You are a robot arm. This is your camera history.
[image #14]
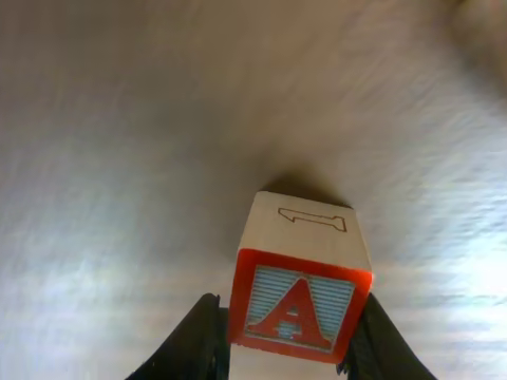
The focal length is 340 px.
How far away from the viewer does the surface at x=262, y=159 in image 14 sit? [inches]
3.8 in

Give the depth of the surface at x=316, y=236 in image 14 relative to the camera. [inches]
3.2 in

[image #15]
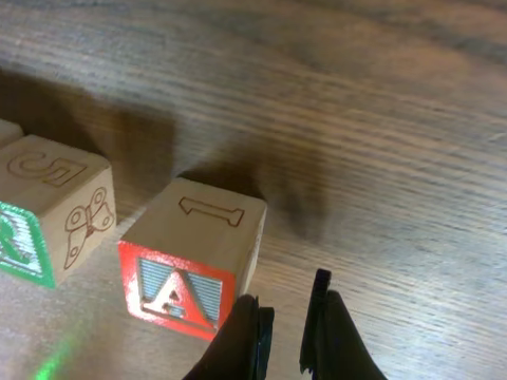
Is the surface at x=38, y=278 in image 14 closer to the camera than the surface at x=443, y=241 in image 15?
no

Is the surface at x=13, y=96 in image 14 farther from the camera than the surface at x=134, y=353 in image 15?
no

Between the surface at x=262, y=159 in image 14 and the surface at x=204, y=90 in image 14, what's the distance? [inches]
1.0 in

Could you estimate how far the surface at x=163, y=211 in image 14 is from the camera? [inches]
4.3 in

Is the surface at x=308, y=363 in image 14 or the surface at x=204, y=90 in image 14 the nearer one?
the surface at x=204, y=90 in image 14

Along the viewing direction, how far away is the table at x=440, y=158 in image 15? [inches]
3.2 in

